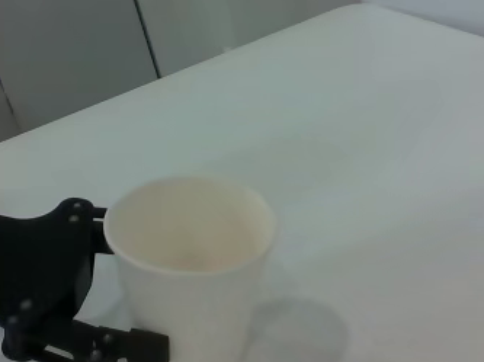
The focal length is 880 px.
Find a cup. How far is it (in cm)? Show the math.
Position in the image: (192, 239)
Edges: (127, 299), (267, 256)
Span in pixels = √((267 − 127)² + (299 − 256)²) = 146 px
True span ≈ 6.7 cm
Distance = focal length × true span ÷ span in pixels = 880 × 6.7 ÷ 146 = 40.4 cm
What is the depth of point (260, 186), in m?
0.585
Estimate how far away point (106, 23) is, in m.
2.333
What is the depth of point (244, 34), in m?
1.837
